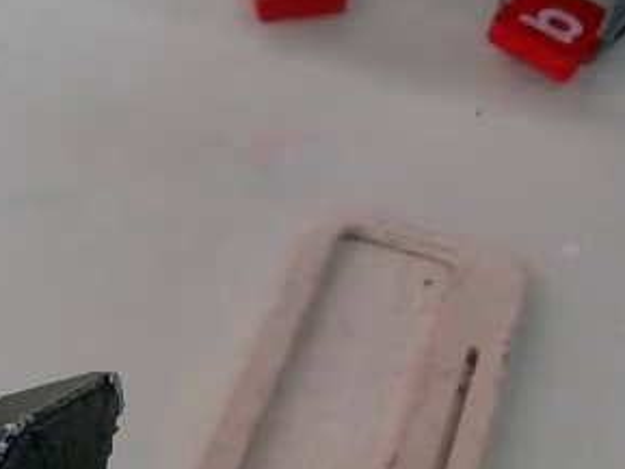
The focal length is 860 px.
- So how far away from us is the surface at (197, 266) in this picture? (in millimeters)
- Estimated at 227 millimeters.
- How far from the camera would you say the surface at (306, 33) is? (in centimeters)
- 28.4 centimeters.
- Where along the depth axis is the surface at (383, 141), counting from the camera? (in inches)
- The depth is 10.1 inches.
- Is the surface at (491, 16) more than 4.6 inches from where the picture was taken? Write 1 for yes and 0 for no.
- 1
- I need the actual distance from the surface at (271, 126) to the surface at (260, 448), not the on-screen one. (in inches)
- My estimate is 4.1 inches.
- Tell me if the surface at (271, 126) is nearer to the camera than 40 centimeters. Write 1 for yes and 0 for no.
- 1
